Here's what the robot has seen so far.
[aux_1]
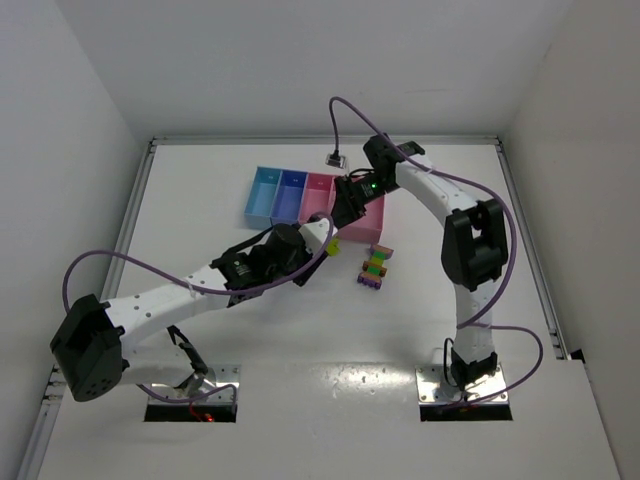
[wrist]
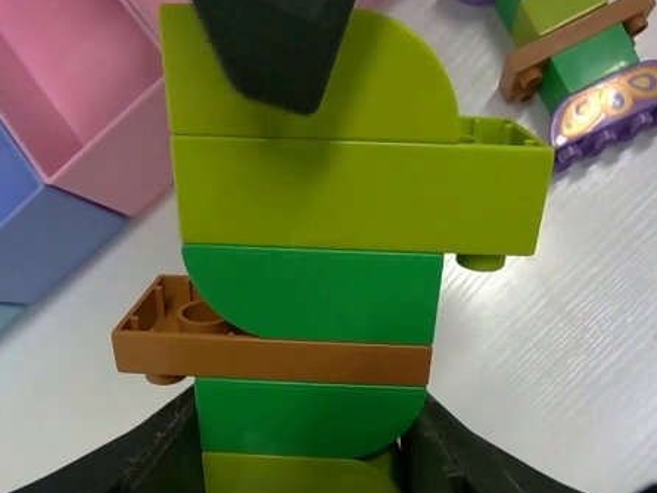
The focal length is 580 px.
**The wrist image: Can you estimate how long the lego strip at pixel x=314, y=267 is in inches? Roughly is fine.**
2

